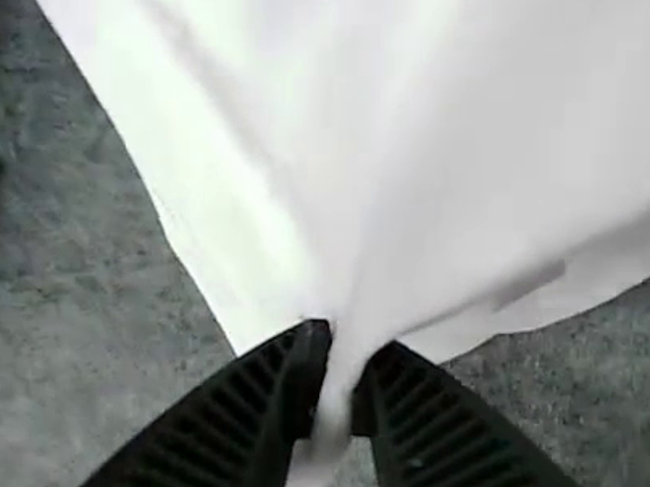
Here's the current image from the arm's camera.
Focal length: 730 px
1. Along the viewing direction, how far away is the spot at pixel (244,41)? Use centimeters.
14.1 cm
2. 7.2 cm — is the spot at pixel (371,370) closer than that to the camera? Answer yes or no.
no
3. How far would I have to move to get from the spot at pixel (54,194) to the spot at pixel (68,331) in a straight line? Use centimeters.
3.0 cm
